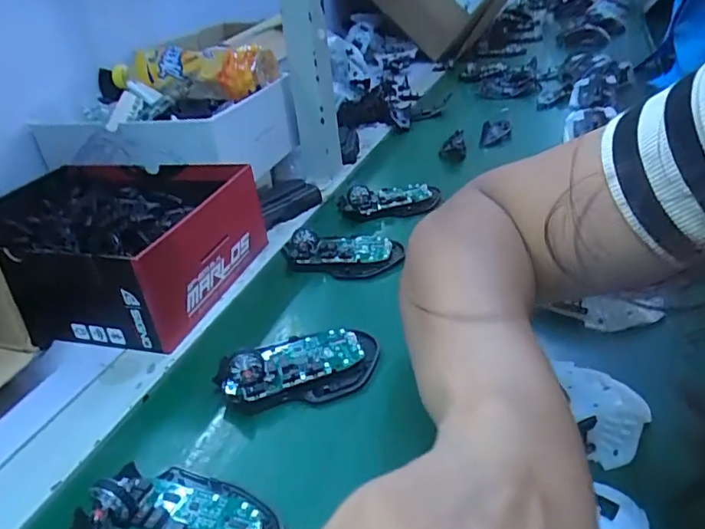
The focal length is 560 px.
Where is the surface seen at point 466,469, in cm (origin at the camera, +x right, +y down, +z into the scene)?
(3.3, 5.9, 16.1)

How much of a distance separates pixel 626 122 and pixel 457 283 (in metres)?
0.119

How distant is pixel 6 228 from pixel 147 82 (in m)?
0.257

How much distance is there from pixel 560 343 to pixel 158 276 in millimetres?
296

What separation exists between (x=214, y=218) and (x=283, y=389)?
18.4cm

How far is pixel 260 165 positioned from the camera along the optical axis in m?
0.684

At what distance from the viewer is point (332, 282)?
0.508 m

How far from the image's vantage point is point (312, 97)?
65.6cm

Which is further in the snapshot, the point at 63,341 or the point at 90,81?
the point at 90,81

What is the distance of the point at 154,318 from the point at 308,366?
13.4cm

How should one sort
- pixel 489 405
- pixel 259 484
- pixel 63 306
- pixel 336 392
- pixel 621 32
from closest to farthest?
pixel 489 405, pixel 259 484, pixel 336 392, pixel 63 306, pixel 621 32

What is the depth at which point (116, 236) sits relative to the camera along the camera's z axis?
54.3 centimetres

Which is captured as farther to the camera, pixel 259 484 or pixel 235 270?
pixel 235 270

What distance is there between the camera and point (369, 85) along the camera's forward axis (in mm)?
1040

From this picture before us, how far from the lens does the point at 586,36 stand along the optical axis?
1.174 meters

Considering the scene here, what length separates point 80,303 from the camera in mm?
446

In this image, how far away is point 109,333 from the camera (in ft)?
1.499

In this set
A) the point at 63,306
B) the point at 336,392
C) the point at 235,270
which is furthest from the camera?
the point at 235,270

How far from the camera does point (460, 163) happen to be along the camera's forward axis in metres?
0.712

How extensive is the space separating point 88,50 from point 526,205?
599mm

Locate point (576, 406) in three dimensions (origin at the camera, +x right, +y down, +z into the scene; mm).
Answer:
(124, 79, 308)

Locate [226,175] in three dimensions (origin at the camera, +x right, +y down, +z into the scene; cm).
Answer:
(-12.6, -8.9, 55.6)
